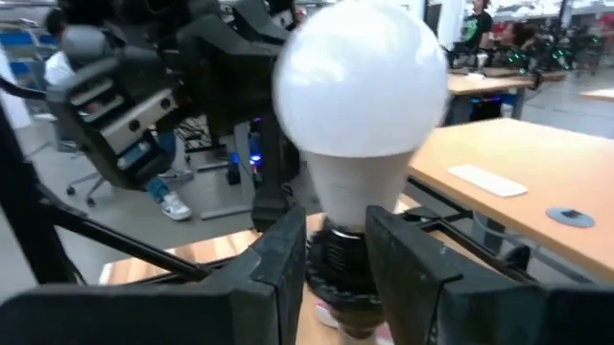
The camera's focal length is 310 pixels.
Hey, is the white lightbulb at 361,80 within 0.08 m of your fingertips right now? Yes.
